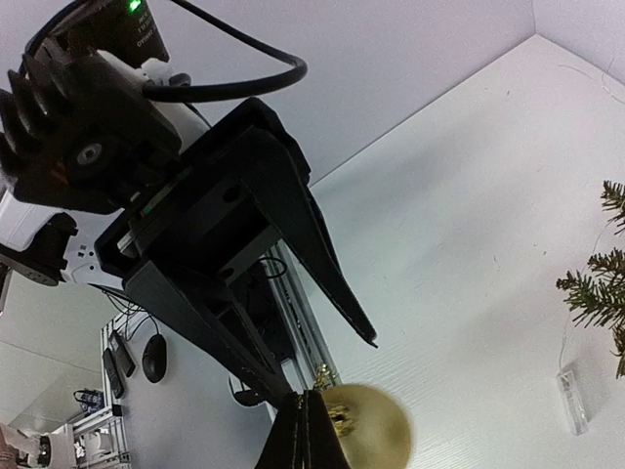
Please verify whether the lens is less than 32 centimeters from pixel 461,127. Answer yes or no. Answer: no
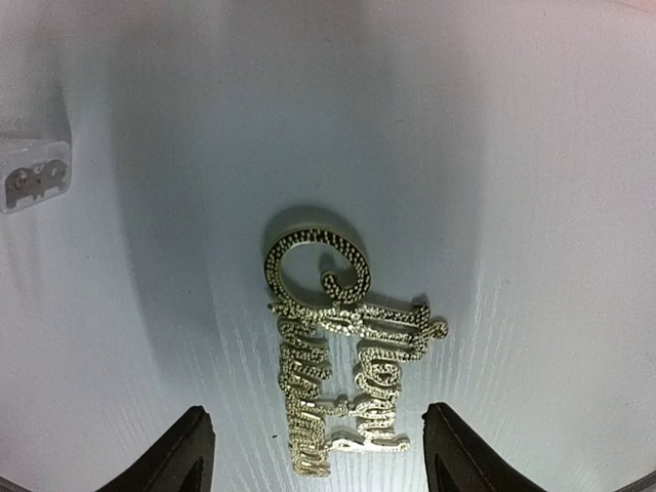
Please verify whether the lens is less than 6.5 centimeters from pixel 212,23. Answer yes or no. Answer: no
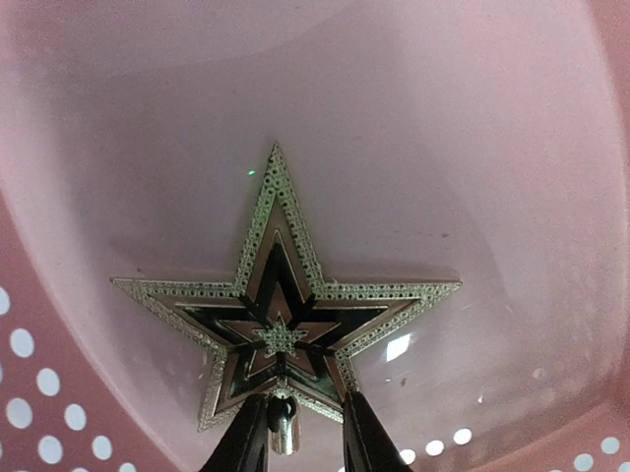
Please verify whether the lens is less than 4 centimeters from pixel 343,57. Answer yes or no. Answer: no
